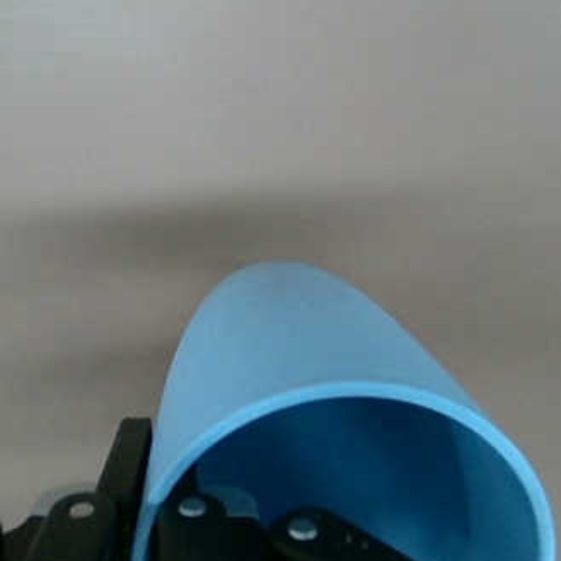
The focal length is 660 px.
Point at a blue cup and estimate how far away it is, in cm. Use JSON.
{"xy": [287, 435], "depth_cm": 21.0}
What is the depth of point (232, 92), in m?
0.277
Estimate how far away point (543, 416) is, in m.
0.319
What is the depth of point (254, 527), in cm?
12.0
